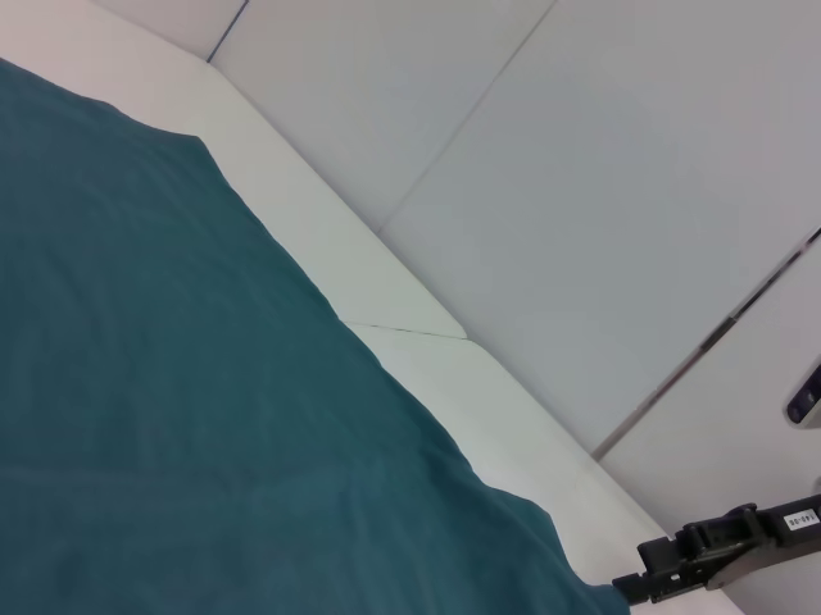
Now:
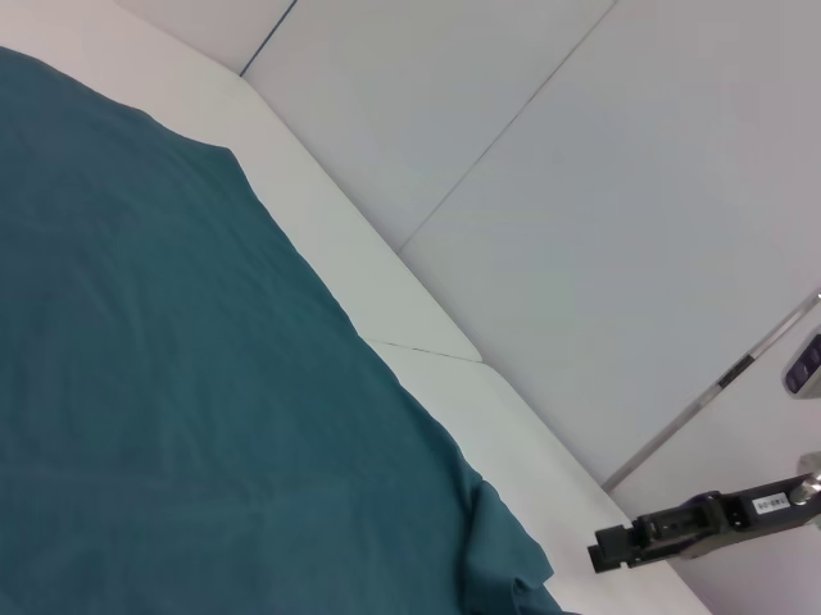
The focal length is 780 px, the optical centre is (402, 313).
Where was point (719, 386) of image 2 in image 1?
[700, 349]
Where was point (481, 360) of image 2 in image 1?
[466, 337]
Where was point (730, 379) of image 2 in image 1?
[712, 343]
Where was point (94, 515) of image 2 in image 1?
[74, 520]
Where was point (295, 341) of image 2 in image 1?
[275, 330]
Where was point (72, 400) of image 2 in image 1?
[46, 404]
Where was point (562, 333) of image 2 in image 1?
[545, 306]
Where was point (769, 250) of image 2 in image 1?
[746, 212]
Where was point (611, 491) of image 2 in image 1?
[601, 460]
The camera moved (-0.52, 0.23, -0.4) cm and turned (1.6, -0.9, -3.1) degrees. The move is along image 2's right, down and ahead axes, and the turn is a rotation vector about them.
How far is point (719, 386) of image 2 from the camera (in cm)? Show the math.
Same point in image 1: (700, 349)
Lens distortion: small
With the camera's turn undone = (700, 349) rotated by (-1.6, 0.9, 3.1) degrees = (712, 388)
Disparity in x = 712 - 719 = -7 px, too small to triangulate
Estimated depth ≈ 77.8 cm
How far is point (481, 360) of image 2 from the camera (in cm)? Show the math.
Same point in image 1: (466, 337)
Lens distortion: small
With the camera's turn undone = (466, 337) rotated by (-1.6, 0.9, 3.1) degrees = (476, 363)
Disparity in x = 476 - 481 = -5 px, too small to triangulate
Estimated depth ≈ 87.1 cm
